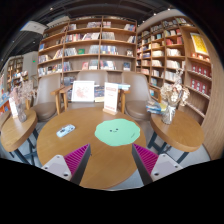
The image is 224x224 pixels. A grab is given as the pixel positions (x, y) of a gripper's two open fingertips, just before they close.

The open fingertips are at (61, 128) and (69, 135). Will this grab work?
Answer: Yes

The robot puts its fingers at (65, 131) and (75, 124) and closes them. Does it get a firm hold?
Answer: No

